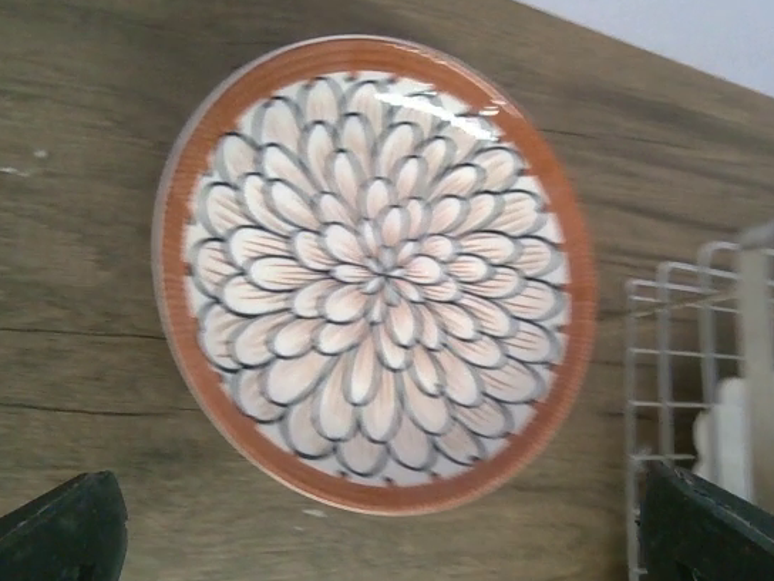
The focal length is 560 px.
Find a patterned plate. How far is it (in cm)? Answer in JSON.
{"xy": [374, 269], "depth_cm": 26.3}
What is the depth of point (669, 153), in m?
0.395
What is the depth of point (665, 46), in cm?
39.7
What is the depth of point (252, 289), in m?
0.236
